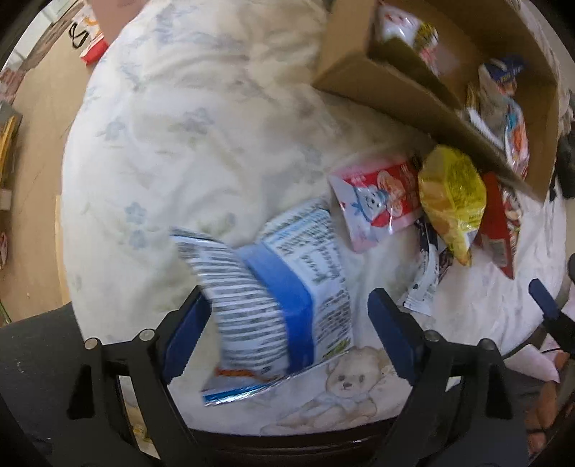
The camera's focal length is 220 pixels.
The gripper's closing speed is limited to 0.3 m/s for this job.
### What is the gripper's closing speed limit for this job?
0.3 m/s

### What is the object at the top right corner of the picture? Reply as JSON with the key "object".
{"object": "open cardboard box"}

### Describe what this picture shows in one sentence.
A gripper with two dark fingers is over a blue and silver packet on a patterned white cloth, with several smaller colourful packets and an open cardboard box nearby.

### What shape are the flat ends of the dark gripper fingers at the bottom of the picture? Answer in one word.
Rectangular

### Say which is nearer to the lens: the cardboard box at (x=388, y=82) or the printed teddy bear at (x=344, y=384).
cardboard box

